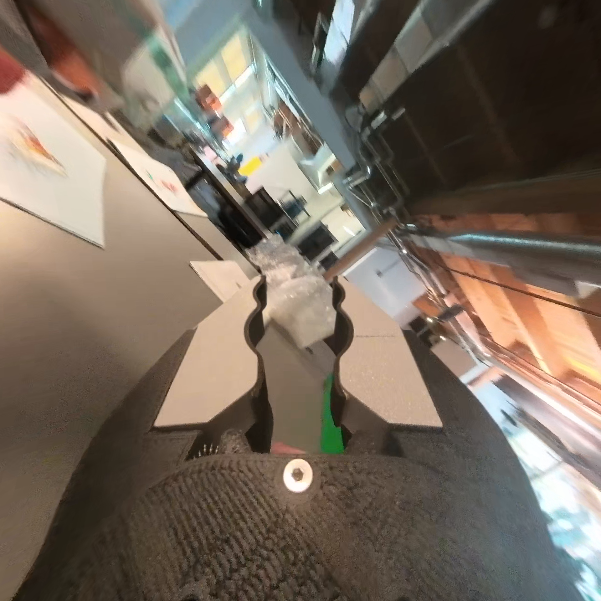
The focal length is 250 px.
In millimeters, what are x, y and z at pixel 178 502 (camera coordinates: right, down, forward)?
(-22, 37, 47)

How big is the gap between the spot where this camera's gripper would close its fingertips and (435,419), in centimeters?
10.5

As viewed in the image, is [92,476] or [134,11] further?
[134,11]

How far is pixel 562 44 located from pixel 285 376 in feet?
11.193

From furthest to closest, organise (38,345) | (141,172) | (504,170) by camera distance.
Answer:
(504,170) → (141,172) → (38,345)

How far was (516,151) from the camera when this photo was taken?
262.3 centimetres

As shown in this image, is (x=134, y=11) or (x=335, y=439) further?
(x=335, y=439)

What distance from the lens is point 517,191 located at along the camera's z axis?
2657 millimetres

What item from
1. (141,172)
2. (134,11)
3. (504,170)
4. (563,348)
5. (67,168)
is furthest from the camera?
(563,348)

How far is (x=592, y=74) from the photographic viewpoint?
1969 mm

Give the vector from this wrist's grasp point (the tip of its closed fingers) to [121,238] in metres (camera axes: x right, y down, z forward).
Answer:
(-0.166, -0.044, 0.082)

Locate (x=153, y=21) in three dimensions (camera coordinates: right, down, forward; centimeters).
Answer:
(-4.5, -8.5, 7.7)

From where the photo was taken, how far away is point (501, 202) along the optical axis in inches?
111.89

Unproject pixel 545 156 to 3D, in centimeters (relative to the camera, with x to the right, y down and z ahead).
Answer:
(256.8, -150.5, 264.4)

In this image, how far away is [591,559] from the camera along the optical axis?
3764mm

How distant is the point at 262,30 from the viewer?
4094 millimetres

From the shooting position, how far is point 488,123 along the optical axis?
288.8 centimetres

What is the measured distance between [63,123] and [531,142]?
380.4 centimetres

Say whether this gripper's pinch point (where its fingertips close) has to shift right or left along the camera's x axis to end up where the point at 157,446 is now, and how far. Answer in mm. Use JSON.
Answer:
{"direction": "left", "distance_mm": 33}

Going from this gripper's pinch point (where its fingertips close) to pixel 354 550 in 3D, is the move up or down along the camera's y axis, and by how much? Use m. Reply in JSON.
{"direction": "down", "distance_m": 0.054}

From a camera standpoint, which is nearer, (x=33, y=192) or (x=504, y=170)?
(x=33, y=192)

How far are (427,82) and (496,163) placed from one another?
4.475ft

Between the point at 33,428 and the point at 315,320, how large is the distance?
344mm

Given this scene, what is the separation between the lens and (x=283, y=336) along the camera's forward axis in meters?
0.433

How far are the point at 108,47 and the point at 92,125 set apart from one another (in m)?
0.416

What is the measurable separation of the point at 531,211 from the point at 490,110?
3.600ft

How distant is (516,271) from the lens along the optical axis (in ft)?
9.642
